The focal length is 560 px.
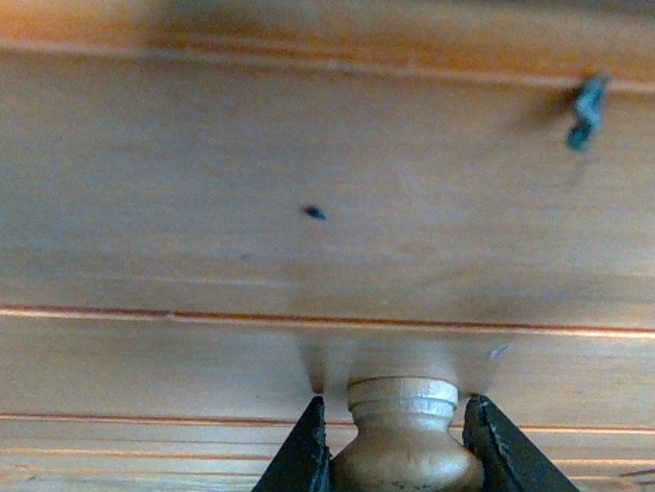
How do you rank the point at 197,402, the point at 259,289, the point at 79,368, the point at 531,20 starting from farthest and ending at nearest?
1. the point at 197,402
2. the point at 79,368
3. the point at 259,289
4. the point at 531,20

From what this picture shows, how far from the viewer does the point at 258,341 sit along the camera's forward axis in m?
0.076

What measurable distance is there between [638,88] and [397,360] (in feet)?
0.172

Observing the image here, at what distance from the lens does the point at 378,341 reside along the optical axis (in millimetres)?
76

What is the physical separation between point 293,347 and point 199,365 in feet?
0.054

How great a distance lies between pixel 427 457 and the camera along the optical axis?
7.9 cm

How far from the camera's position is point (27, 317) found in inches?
2.62

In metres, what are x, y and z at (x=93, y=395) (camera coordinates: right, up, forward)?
(-0.041, -0.026, 0.097)

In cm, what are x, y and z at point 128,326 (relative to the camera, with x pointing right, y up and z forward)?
(-2.4, -1.0, 6.9)

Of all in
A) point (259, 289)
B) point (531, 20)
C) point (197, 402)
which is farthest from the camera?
point (197, 402)

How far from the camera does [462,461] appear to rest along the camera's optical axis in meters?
0.080

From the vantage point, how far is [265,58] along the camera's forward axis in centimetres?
3.8

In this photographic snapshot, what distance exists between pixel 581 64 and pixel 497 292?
0.029 metres

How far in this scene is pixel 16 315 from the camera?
0.217 feet

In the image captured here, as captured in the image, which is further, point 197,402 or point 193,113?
point 197,402

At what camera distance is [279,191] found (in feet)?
0.165

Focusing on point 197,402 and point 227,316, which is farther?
point 197,402

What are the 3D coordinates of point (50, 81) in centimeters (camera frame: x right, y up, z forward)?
(-1.9, 1.2, 4.0)

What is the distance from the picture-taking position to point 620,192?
49 mm

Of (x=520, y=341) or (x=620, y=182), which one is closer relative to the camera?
(x=620, y=182)

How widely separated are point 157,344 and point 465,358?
44 mm
